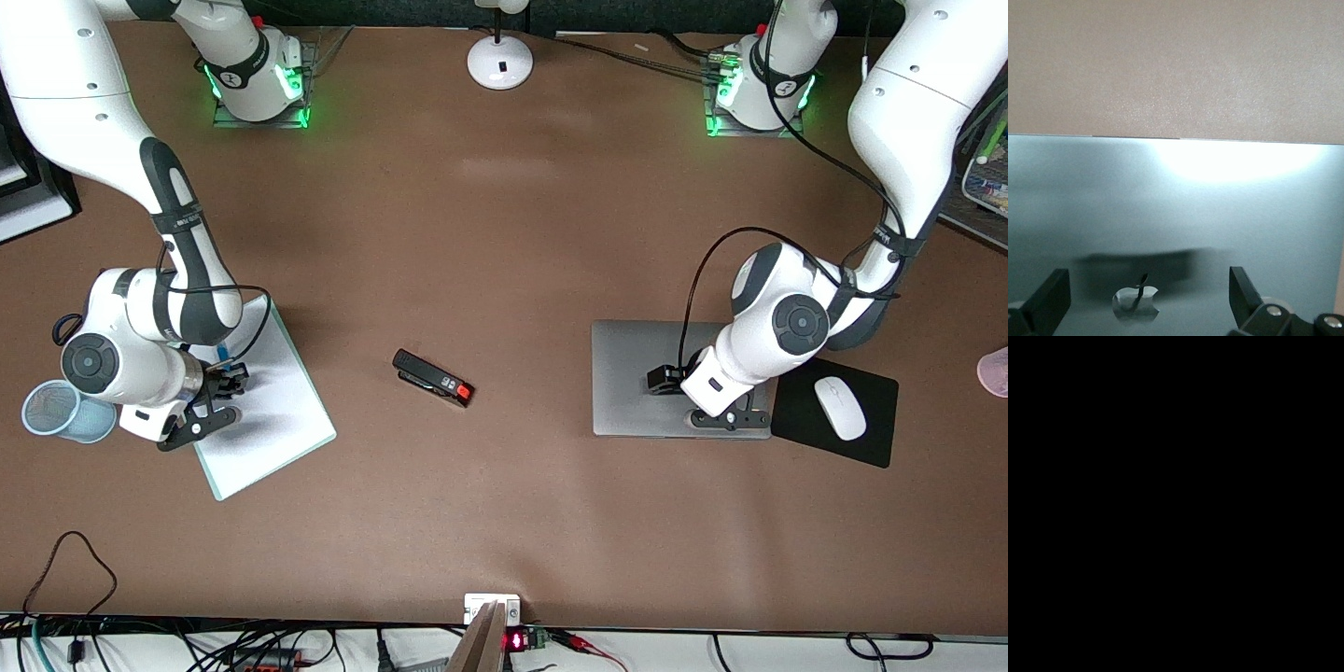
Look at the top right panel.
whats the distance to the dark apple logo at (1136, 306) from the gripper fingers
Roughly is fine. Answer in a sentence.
The fingertips are 0.04m from the dark apple logo at (1136, 306).
